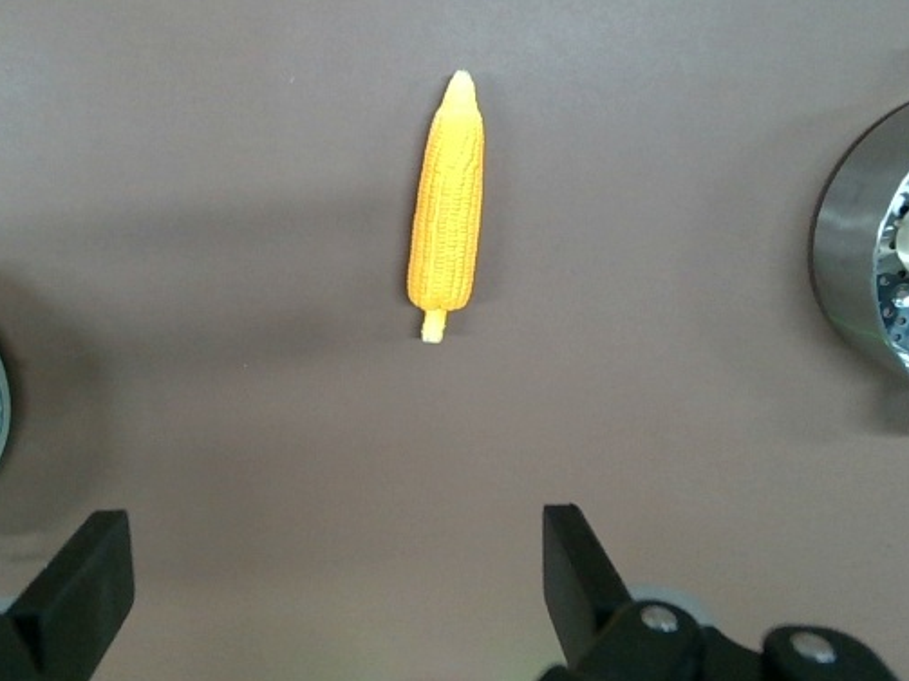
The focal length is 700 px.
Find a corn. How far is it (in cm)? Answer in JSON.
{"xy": [447, 217], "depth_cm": 52.2}
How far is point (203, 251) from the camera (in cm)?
57.3
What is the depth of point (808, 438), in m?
0.580
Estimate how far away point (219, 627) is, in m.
0.649
